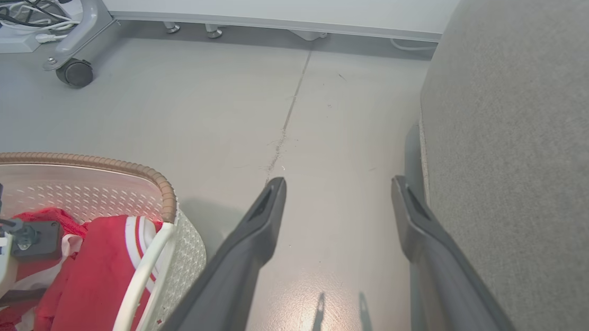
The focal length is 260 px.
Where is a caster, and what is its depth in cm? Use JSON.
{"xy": [74, 73], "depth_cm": 52.9}
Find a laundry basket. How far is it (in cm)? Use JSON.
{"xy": [98, 187], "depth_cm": 29.1}
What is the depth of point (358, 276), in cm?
34.9
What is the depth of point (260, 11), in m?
0.570
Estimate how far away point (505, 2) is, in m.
0.213
